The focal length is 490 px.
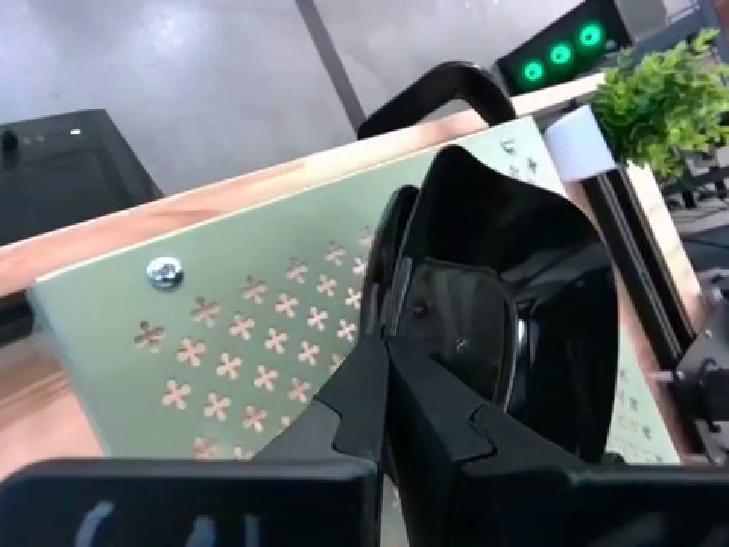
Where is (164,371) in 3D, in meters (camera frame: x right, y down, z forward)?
(-0.049, 0.024, 0.119)

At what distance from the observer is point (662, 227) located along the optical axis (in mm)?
599

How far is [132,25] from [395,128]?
1.039 metres

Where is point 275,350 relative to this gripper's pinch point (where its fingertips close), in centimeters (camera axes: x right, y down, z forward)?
(-3.1, 0.1, 2.7)

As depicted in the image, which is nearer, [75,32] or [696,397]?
[696,397]

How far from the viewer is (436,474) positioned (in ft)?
0.223

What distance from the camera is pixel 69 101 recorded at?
1042mm

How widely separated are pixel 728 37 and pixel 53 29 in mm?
1666

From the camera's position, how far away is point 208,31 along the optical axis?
4.189 feet

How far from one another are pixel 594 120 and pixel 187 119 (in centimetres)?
100.7

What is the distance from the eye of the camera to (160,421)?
0.115m

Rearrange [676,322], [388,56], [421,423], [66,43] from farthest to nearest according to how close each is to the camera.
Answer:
1. [388,56]
2. [66,43]
3. [676,322]
4. [421,423]

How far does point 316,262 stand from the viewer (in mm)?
151

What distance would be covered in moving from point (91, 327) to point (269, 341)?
4.5cm

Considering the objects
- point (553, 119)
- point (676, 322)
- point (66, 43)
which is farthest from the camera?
point (66, 43)

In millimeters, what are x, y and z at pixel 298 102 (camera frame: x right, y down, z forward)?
(-186, -479, 1376)

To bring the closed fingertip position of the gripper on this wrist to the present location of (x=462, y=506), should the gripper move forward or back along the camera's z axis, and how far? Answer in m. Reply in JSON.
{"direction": "back", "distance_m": 0.050}

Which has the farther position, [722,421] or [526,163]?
[722,421]

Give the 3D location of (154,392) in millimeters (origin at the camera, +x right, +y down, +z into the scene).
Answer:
(-51, 29, 116)

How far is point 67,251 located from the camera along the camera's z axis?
23.4 centimetres

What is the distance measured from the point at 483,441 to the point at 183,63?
1357 millimetres

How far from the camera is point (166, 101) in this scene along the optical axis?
1.164 m

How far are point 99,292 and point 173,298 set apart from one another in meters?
0.017

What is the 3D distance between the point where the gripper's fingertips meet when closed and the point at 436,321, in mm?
29

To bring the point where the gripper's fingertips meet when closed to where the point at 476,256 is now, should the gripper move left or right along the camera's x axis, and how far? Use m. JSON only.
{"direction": "right", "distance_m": 0.027}

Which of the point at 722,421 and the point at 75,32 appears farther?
the point at 75,32

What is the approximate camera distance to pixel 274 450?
5.9cm
